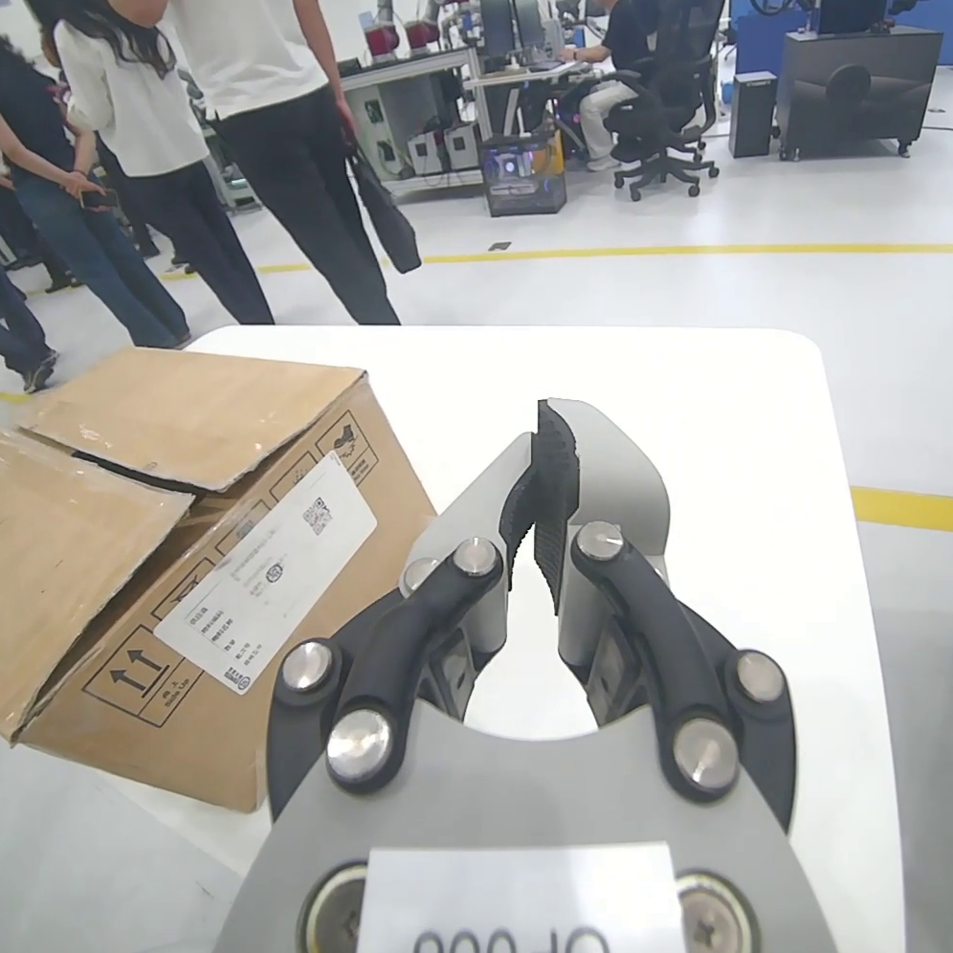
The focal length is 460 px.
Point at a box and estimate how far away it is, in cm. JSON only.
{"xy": [175, 518], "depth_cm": 22.7}
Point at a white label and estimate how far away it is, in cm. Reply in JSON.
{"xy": [231, 627], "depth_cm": 24.3}
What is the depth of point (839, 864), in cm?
20.9
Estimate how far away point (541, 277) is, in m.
2.173
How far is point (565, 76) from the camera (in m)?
2.852
